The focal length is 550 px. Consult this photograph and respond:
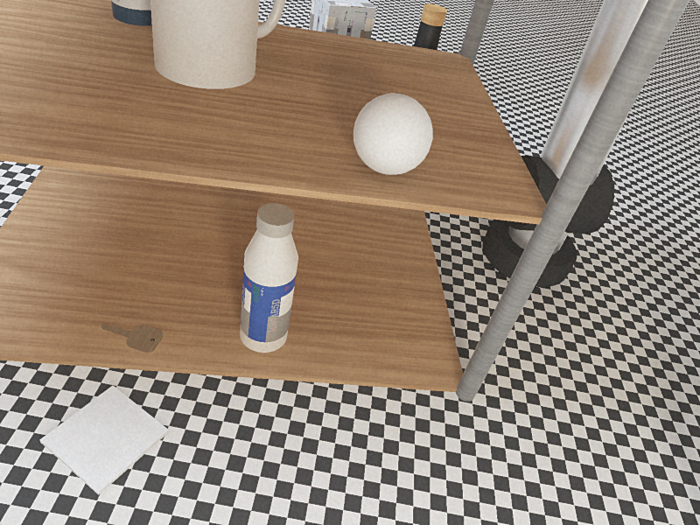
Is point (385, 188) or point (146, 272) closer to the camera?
point (385, 188)

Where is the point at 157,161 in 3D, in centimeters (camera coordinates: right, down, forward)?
(-13.0, -6.8, 36.9)

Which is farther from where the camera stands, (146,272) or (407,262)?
(407,262)

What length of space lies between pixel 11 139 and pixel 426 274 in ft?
1.44

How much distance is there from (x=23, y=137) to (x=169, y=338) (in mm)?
224

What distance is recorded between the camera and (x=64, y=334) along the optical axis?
1.647 feet

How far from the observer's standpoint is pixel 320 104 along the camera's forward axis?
47.5 cm

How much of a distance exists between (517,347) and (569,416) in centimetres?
8.8

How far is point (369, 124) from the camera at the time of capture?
1.221 feet

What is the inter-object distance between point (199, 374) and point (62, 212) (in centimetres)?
27.7

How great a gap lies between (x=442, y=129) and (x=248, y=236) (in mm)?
276

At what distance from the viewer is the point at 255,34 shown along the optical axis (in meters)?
0.47

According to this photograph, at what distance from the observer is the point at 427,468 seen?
0.47 m

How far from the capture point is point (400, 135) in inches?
14.45

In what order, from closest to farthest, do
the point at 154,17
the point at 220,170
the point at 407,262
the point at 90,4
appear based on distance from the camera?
1. the point at 220,170
2. the point at 154,17
3. the point at 90,4
4. the point at 407,262

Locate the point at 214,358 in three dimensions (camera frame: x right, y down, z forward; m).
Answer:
(-0.126, 0.089, 0.511)

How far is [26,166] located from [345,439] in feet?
1.73

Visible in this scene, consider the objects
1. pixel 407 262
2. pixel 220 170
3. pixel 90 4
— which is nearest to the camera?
pixel 220 170

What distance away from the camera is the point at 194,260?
0.60 metres

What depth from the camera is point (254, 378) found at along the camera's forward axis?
50.8cm

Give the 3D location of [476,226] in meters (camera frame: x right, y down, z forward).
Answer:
(0.174, -0.050, 0.757)

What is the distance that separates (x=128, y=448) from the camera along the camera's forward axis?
43.4 cm
